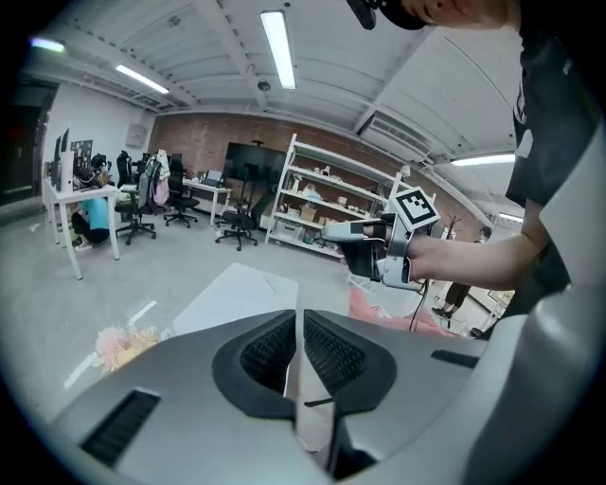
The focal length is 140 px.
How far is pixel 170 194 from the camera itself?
178.4cm

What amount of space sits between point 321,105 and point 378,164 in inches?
67.66

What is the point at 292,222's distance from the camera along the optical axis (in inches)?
102.49

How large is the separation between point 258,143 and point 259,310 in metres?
2.829

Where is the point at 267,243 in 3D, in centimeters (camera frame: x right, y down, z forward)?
(-60.2, 14.0, 261.2)

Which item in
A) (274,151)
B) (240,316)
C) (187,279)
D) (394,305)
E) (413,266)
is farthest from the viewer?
(274,151)

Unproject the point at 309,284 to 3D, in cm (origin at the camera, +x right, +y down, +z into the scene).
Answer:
(12.3, 63.5, 181.0)

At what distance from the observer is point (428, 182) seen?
2720 mm

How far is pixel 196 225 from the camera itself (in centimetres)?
232.8

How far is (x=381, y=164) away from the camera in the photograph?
272.9 cm

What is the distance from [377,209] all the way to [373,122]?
1769mm

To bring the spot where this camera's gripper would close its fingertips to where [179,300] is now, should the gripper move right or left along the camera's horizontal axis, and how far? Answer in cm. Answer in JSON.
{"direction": "left", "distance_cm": 102.8}

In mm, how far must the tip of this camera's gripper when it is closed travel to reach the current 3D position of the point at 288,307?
732

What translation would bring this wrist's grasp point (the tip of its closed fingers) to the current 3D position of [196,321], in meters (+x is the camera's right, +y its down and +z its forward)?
(-0.445, 0.308, 0.362)

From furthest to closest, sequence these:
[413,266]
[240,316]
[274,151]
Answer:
[274,151], [240,316], [413,266]

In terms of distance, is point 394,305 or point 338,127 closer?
point 394,305

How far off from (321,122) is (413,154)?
1990 millimetres

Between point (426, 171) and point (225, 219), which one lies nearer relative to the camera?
point (225, 219)

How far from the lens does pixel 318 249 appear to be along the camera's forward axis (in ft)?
8.907

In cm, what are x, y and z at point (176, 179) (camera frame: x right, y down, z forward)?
(-228.3, -105.7, 205.2)

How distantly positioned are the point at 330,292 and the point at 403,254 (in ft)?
5.790

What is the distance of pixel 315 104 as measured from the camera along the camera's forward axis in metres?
2.198

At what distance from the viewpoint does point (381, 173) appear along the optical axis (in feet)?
7.344

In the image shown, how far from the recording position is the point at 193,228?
2.198 metres

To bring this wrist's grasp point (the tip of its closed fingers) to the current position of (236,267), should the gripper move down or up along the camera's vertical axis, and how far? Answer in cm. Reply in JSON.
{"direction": "down", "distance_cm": 16.5}

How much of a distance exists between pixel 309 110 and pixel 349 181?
1.787 m

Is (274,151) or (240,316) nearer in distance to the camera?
(240,316)
